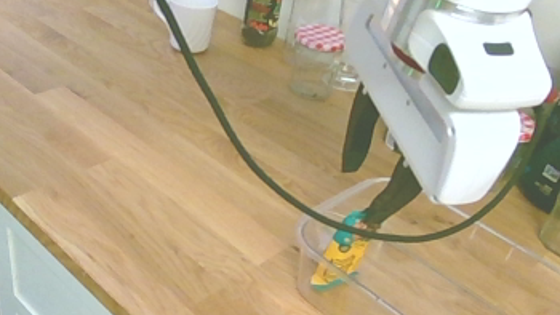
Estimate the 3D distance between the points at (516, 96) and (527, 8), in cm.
6.0
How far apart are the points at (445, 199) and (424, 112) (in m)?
0.06
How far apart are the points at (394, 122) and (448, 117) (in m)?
0.06
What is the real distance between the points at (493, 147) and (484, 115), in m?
0.02
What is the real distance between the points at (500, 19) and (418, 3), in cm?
5.0
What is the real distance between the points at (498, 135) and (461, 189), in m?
0.04
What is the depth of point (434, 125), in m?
0.44
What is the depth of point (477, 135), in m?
0.40
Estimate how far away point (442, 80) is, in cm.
40.5
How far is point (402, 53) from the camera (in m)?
0.45
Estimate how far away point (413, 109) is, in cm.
46.3
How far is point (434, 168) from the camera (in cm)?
44.3
